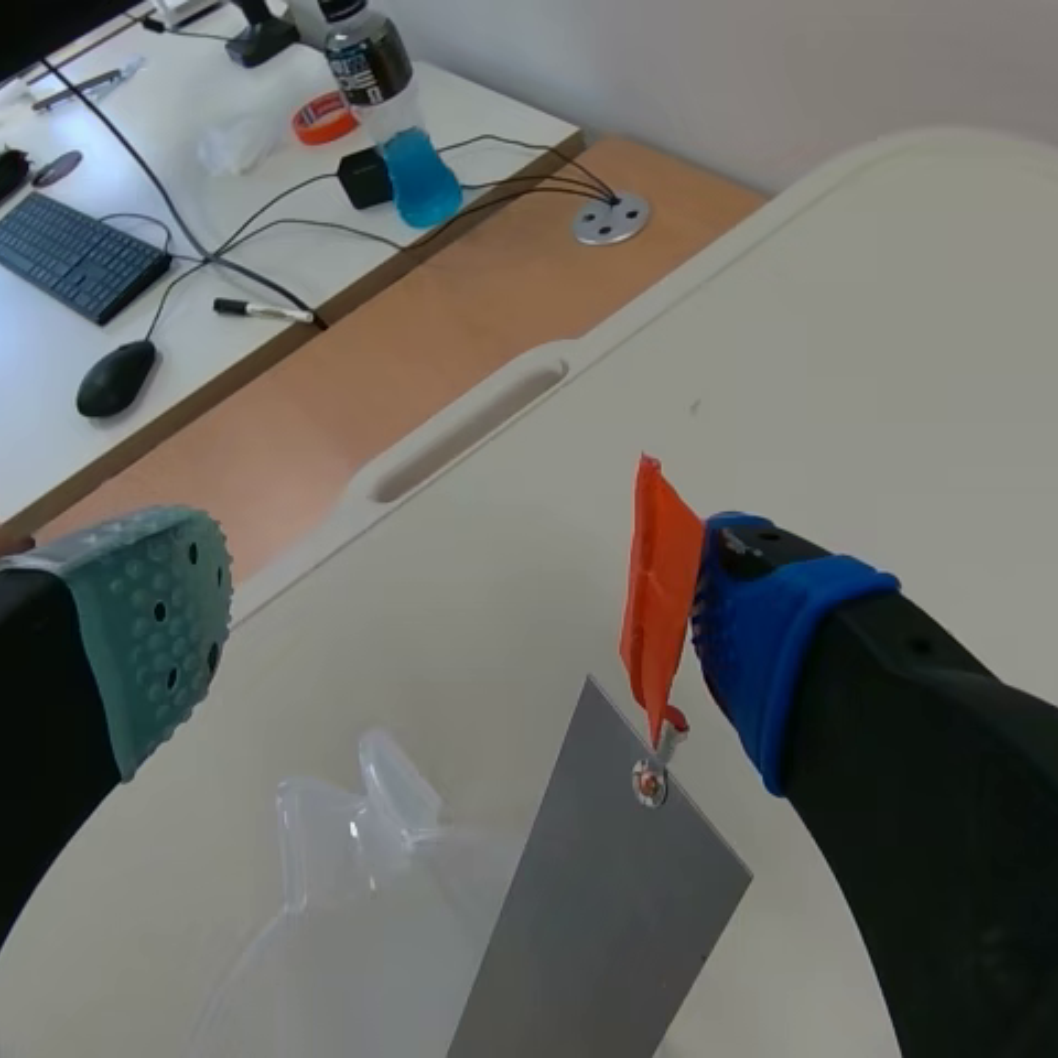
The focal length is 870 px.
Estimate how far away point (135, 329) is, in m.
0.92
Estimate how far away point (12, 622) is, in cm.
9.8
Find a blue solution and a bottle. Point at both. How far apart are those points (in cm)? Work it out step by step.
Blue solution: pixel (424, 186), depth ~ 86.1 cm
Bottle: pixel (364, 54), depth ~ 74.2 cm
Difference across the image ~ 7.9 cm
Depth difference = 86.1 - 74.2 = 11.9 cm
Straight-line distance = sqrt(difference across the image**2 + depth difference**2) = sqrt(7.9**2 + 11.9**2) = 14.3 cm
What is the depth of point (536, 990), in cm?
16.2
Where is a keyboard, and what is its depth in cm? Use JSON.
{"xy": [91, 265], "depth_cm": 101.7}
